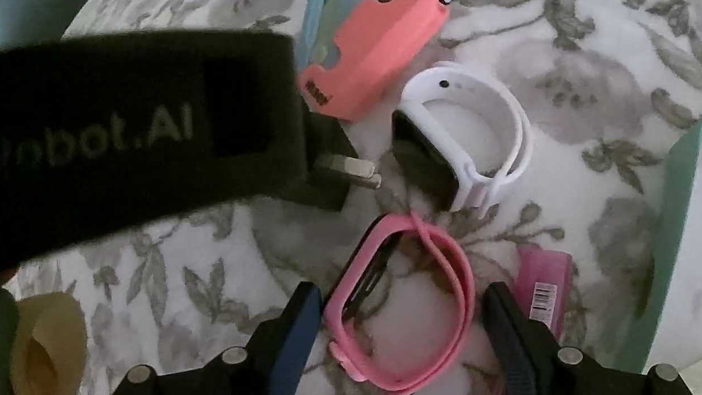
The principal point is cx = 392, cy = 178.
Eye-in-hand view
Using a camera-centered coordinate system with x forward, y left, z up, where is the pink stapler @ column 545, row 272, in meters? -> (0.112, -0.051, -0.026)
